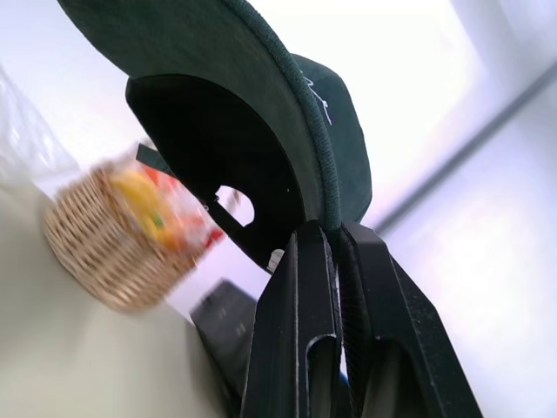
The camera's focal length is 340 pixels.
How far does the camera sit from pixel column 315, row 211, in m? Estimated at 0.096 m.
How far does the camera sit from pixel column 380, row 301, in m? Estimated at 0.064 m.
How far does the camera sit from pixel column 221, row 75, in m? Estimated at 0.120 m.
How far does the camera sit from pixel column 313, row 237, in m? Estimated at 0.082 m.
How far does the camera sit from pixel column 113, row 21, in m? Estimated at 0.128 m.
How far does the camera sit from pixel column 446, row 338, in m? Estimated at 0.061 m.
